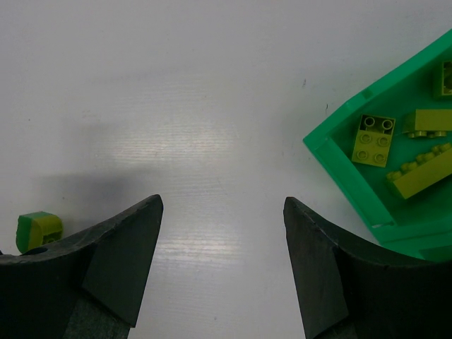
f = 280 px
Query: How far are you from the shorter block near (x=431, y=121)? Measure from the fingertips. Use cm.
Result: 21.5 centimetres
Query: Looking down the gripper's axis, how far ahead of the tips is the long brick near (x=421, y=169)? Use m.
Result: 0.074 metres
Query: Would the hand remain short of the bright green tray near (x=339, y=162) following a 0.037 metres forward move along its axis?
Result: yes
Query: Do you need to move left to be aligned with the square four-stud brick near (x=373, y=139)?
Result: no
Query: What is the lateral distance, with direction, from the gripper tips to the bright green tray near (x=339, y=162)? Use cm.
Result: right 10.1 centimetres
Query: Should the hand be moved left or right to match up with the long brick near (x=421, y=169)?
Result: right
